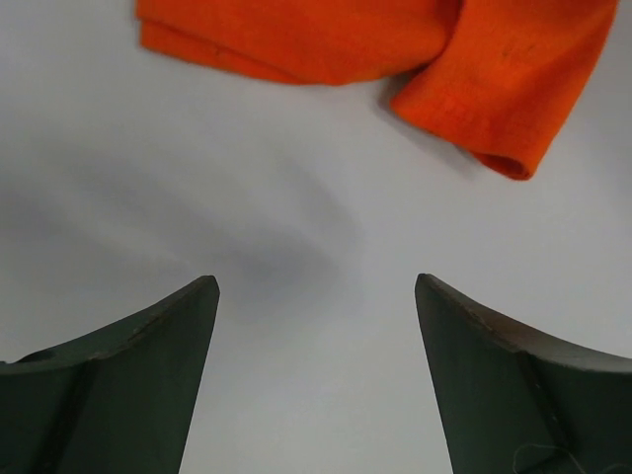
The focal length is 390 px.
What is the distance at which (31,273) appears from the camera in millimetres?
164

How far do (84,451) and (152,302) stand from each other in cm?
11.4

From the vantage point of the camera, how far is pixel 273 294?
0.190 meters

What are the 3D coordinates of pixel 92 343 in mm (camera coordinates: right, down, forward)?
(-50, 23, 84)

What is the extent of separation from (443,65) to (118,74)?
14.0 centimetres

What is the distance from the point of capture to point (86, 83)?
0.509 feet

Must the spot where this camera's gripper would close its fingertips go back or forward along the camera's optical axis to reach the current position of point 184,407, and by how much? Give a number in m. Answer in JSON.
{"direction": "back", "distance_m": 0.035}

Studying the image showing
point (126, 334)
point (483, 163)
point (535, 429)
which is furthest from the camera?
point (483, 163)

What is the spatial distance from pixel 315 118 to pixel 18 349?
16.8 cm

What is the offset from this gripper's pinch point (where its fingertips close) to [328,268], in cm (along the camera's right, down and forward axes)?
(0.6, -0.4, 4.5)

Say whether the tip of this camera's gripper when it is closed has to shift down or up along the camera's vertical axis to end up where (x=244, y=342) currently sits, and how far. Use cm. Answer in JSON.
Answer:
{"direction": "down", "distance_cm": 3.3}

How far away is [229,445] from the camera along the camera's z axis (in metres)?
0.201

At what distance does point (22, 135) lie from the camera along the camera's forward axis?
15.4 cm

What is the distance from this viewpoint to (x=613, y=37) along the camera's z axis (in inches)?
8.23

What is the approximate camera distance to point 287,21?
155mm

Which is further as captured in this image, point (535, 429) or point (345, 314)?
point (345, 314)

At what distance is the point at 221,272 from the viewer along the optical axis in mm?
182

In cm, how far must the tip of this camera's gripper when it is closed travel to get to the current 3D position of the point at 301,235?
4.4

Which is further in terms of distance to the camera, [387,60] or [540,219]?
[540,219]

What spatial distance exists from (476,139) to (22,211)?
204mm

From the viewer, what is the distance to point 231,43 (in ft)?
0.515

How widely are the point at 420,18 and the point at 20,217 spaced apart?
0.191m

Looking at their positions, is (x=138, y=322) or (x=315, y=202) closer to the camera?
(x=138, y=322)

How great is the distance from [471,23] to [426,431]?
21.6 centimetres

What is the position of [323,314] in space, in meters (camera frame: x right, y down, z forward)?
(0.002, 0.038, 0.198)

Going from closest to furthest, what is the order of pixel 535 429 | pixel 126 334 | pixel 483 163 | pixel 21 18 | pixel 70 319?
pixel 535 429, pixel 126 334, pixel 21 18, pixel 70 319, pixel 483 163

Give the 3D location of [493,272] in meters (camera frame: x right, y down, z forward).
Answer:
(0.098, 0.018, 0.217)
